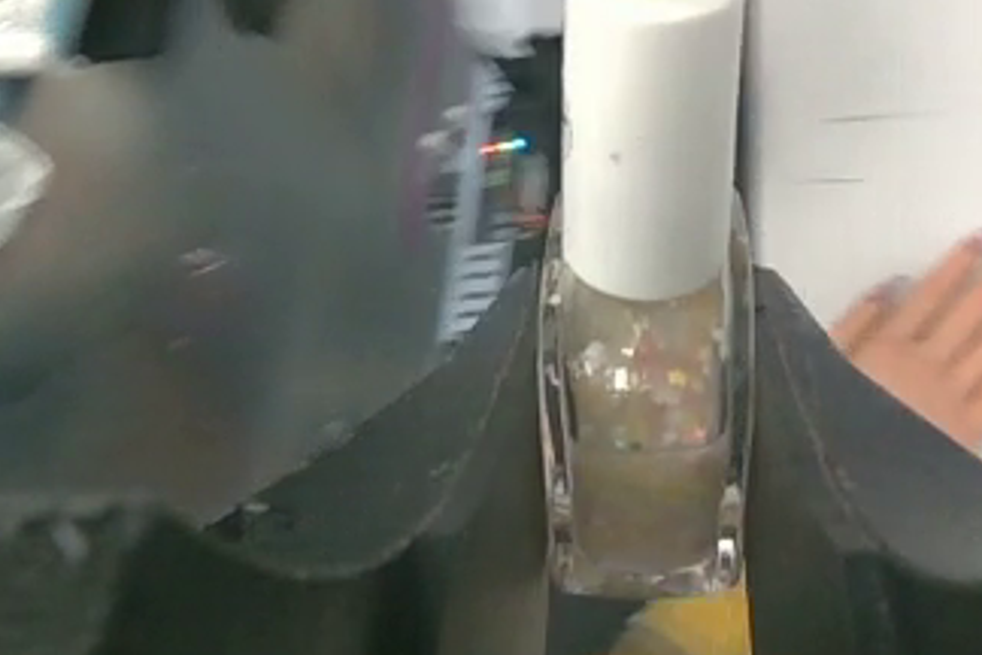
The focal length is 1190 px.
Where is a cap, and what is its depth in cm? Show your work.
Position in the image: (653, 4)
Edges: (566, 115), (735, 118)
Size in pixels = √((735 − 566)² + (118 − 115)²) = 169 px
Actual size ≈ 1.4 cm
Distance = focal length × actual size / size in pixels = 1190 × 1.4 / 169 = 9.9 cm
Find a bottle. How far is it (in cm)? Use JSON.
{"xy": [647, 262], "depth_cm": 10.5}
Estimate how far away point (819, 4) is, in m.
0.713
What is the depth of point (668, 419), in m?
0.111
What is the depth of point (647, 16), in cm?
9.2
